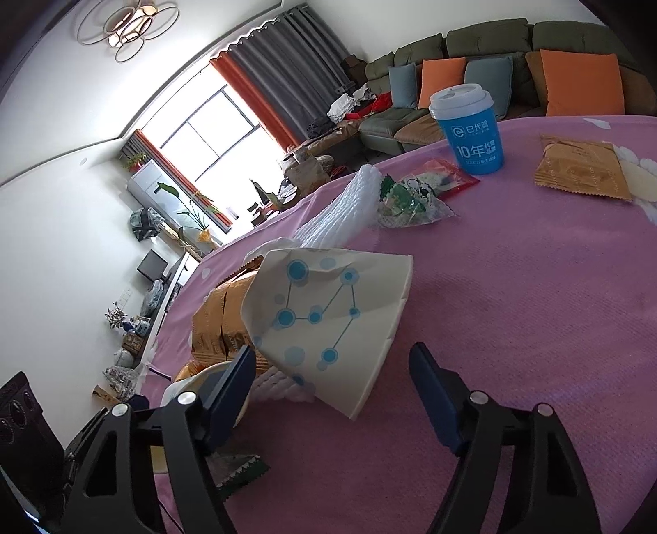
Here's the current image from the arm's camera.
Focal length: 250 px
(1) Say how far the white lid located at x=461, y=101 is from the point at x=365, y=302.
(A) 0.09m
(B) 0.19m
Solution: B
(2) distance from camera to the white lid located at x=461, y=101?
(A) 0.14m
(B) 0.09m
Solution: A
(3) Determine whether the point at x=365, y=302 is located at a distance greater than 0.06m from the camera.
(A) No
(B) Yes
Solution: B
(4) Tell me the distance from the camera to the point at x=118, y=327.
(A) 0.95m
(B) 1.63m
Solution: B
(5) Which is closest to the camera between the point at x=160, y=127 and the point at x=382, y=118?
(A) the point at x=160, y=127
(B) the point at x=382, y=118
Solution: B
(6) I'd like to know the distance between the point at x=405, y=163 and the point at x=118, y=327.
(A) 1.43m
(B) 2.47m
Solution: B
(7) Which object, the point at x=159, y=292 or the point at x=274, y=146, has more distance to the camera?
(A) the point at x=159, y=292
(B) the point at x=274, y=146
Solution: B
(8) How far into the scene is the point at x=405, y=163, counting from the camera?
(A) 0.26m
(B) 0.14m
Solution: A
